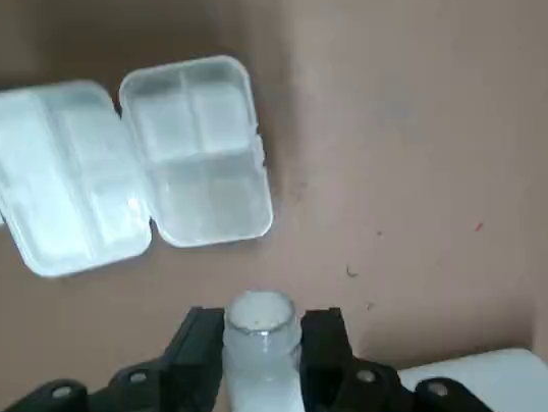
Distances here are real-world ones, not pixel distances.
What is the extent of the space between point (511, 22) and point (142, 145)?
0.241m

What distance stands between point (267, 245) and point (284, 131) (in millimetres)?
82

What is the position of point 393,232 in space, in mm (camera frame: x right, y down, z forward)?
(88, 19, 286)

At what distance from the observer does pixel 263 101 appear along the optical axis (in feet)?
0.807

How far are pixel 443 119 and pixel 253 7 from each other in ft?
0.465

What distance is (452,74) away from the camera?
248mm

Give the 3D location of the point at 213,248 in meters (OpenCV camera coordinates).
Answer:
(-0.042, 0.030, 0.279)

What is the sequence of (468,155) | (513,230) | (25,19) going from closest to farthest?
(25,19) < (468,155) < (513,230)

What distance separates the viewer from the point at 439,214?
0.930ft

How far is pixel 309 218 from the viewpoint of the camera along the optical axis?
0.908 feet

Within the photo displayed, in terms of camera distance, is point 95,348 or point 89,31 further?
point 95,348

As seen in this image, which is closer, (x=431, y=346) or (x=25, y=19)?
(x=25, y=19)

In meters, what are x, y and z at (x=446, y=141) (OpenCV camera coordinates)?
(0.118, -0.044, 0.264)

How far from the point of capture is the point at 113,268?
10.96 inches

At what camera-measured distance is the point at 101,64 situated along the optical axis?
23.2 centimetres

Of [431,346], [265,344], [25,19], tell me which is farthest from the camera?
[431,346]

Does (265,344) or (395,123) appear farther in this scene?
(395,123)

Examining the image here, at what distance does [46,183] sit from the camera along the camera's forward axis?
23.6 centimetres

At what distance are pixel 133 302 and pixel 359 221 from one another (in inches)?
6.79

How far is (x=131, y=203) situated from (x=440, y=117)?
208 millimetres

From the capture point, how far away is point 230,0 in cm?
22.4

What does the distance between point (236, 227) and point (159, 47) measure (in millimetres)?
116

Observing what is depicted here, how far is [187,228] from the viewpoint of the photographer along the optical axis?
0.253m
